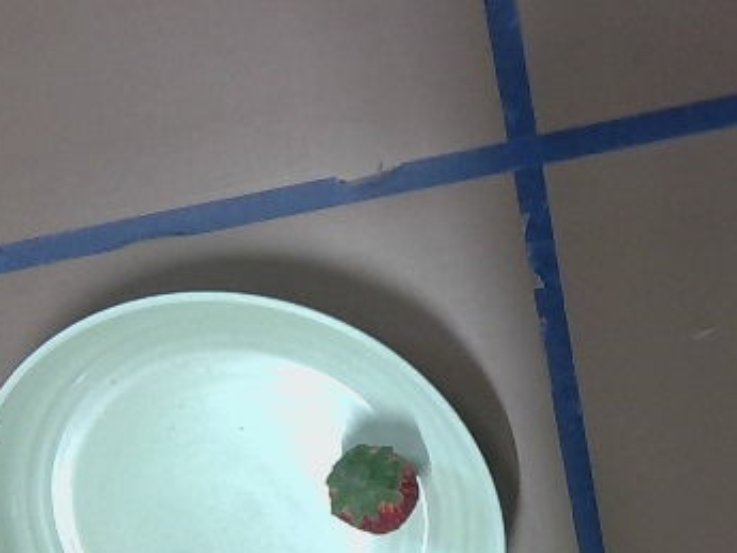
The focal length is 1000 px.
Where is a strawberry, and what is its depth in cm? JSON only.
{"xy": [372, 483], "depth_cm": 34.0}
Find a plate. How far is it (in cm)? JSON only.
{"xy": [159, 449], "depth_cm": 36.7}
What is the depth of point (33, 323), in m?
0.358
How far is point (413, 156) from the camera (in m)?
0.328
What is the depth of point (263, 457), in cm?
36.7
